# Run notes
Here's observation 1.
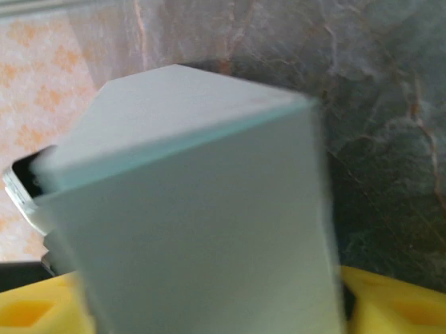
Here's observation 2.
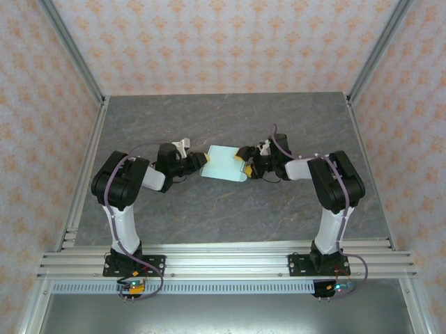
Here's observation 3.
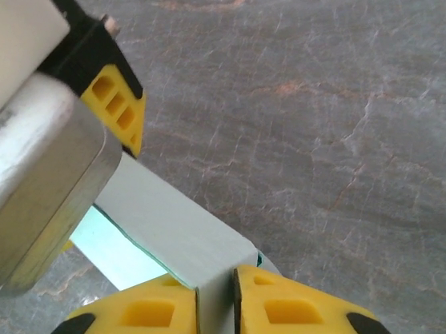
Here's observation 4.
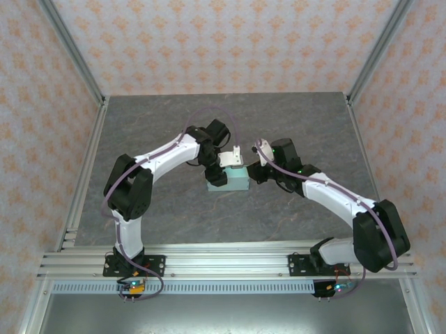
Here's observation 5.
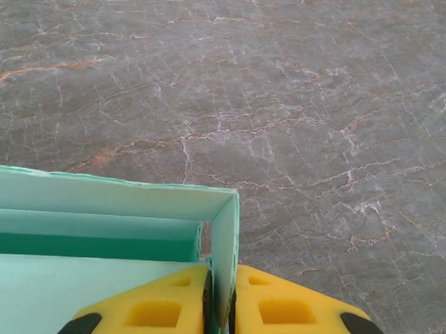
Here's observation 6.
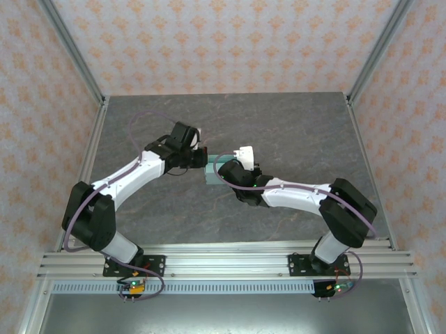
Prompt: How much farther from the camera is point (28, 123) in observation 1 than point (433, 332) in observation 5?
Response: 42.6 cm

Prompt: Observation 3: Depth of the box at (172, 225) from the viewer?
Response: around 9.5 cm

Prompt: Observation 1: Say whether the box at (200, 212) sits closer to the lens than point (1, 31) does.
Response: yes

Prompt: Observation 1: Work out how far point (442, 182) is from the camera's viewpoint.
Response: around 6.8 cm

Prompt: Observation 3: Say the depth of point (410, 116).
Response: around 21.5 cm

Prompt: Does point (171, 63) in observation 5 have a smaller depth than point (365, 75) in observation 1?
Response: no

